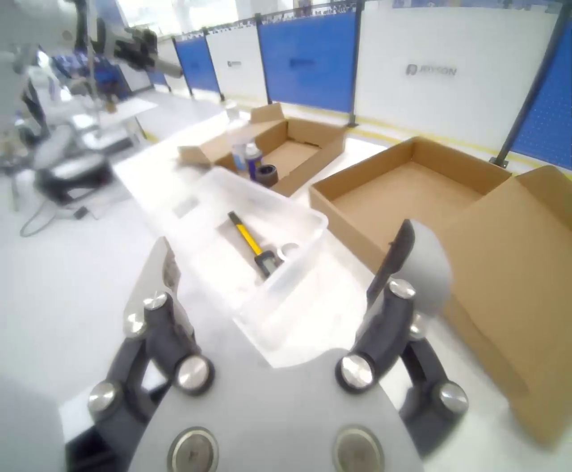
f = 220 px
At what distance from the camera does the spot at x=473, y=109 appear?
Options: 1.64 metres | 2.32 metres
1.64 metres
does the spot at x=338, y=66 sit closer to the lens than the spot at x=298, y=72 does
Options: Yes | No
Yes
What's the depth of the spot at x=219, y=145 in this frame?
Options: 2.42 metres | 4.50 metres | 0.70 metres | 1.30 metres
0.70 metres
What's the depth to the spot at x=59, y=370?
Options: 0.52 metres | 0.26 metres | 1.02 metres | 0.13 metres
1.02 metres
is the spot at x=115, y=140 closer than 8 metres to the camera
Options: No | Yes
Yes
